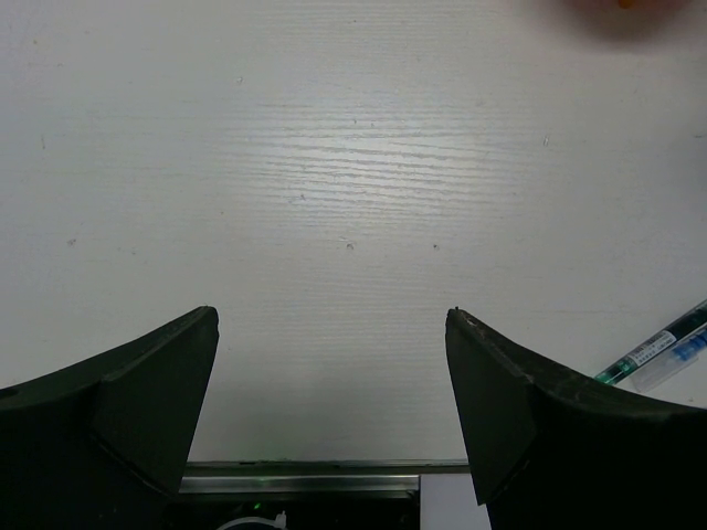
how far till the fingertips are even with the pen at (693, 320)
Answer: ~6.8 centimeters
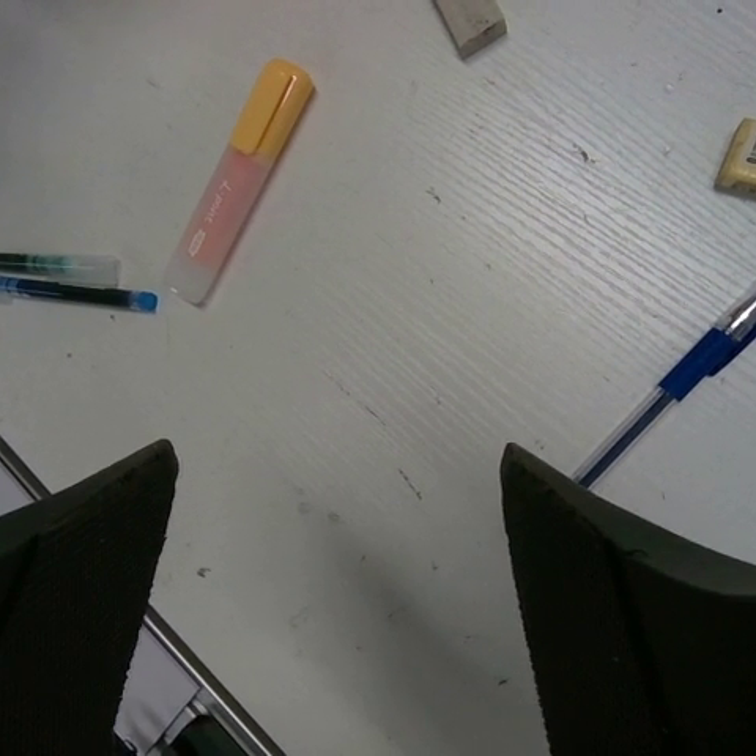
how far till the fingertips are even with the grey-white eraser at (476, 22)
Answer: ~19.1 centimeters
